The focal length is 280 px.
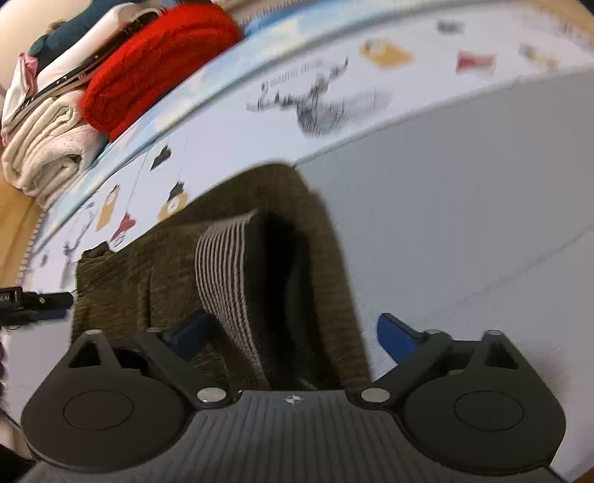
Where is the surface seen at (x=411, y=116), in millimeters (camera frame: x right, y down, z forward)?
(115, -140, 241)

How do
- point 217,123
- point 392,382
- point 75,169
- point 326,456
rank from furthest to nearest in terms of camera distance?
point 75,169, point 217,123, point 392,382, point 326,456

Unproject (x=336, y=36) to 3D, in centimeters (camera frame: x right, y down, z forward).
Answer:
(8.4, -48.5, 47.3)

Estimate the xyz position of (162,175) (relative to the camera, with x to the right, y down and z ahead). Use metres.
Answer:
(-0.251, -0.144, 0.450)

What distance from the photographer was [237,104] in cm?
46.6

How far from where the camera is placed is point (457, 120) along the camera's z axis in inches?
8.06

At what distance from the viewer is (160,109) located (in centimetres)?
65.8

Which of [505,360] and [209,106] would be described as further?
[209,106]

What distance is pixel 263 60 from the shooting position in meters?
0.51

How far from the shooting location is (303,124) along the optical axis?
34.1 centimetres

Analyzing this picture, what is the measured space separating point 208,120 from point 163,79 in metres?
0.41

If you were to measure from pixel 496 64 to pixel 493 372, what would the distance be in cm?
35.1

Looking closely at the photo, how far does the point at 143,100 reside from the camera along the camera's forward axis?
700 mm

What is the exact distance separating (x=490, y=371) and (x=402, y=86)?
1.069 feet

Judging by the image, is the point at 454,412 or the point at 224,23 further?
the point at 224,23

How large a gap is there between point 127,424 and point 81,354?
0.134 ft

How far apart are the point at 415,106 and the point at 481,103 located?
73mm

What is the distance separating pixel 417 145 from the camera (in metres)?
0.22

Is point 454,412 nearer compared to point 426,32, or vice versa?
point 454,412

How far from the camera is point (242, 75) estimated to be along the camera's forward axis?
20.12 inches

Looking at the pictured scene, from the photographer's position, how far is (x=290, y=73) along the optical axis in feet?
1.47

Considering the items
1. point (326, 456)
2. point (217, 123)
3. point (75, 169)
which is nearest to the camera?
point (326, 456)

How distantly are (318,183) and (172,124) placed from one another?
497 mm
